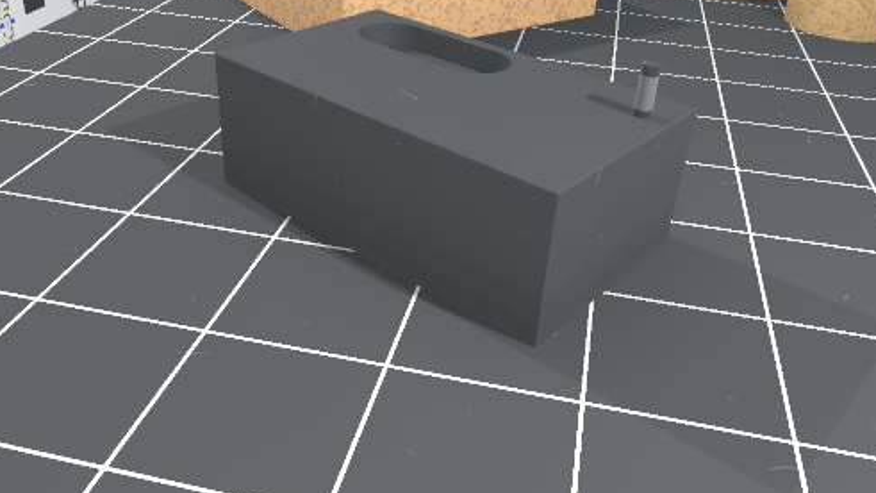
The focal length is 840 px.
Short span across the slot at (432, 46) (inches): 1.1 inches
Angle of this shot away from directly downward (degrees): 58 degrees
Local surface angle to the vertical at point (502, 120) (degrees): 90 degrees
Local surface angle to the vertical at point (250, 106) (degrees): 0 degrees
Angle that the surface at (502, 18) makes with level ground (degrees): 90 degrees
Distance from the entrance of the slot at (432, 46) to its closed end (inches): 0.4 inches
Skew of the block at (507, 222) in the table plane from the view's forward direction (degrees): 52 degrees
